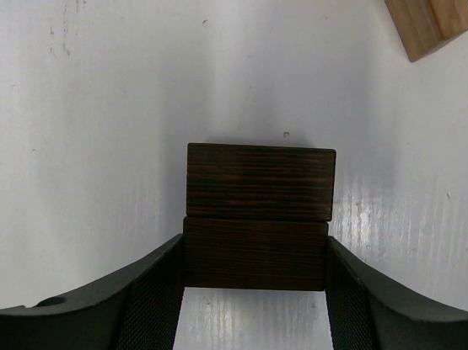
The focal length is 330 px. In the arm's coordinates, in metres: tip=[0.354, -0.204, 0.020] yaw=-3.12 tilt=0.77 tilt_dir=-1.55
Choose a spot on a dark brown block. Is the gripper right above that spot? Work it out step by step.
Dark brown block: pixel (259, 182)
Going straight down, the gripper lands at: (255, 243)
Offset right in the picture ≈ 0.002 m
Offset up in the picture ≈ 0.028 m
Picture right, in the arm's axes = (cos(yaw), sin(yaw)) = (cos(-3.12), sin(-3.12)) = (-1.000, -0.022)
Picture up, in the arm's axes = (-sin(yaw), cos(yaw)) = (0.022, -1.000)
Move = offset right * picture right + offset up * picture up = 0.002 * (-1.000, -0.022) + 0.028 * (0.022, -1.000) = (-0.001, -0.028) m
Target = tip + move = (0.354, -0.204) + (-0.001, -0.028) = (0.353, -0.232) m
Length of the move = sqrt((-0.001)^2 + (-0.028)^2) = 0.028 m
Lined up (within 0.02 m)? 0.028 >= 0.02, so no
